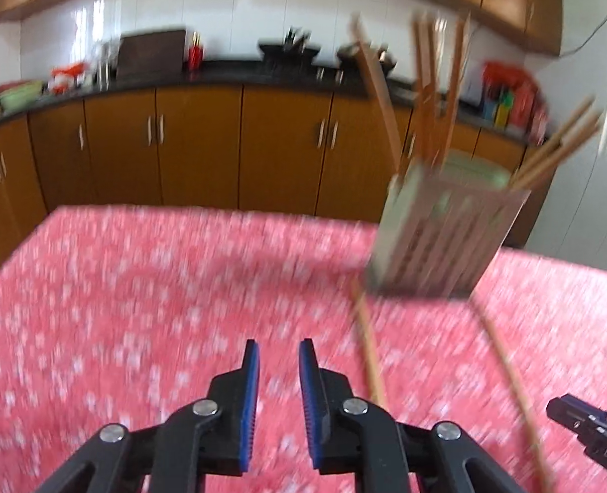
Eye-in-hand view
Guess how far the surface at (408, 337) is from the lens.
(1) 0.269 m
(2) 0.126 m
1
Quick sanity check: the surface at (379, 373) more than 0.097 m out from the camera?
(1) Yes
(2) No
1
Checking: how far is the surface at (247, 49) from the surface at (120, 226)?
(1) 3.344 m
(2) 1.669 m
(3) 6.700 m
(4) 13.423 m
2
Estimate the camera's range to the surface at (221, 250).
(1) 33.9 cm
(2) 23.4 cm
1
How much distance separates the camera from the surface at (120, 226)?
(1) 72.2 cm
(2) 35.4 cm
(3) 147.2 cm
2
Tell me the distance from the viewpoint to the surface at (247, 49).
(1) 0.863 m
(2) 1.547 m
2
